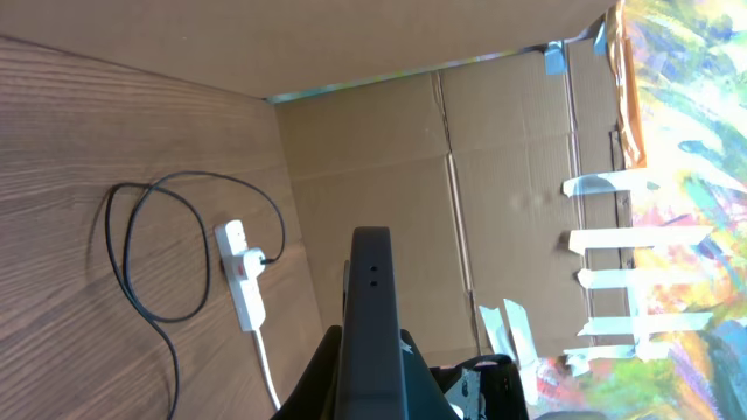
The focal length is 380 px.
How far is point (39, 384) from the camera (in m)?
0.36
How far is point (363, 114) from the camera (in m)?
0.99
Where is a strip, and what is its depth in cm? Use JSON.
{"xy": [670, 235], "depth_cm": 95.7}
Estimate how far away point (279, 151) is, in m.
1.01
